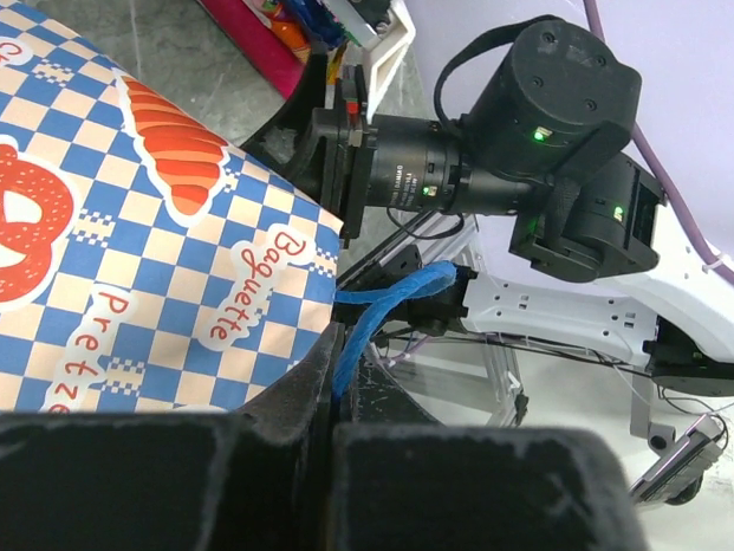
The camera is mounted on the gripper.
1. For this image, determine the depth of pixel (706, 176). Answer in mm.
about 607 millimetres
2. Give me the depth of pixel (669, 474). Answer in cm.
about 62.1 centimetres
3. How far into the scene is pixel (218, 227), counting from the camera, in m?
about 0.186 metres
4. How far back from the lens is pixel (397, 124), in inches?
about 10.6 inches
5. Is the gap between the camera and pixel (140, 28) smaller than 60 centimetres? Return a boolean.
true
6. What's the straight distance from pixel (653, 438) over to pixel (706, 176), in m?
about 0.441 metres
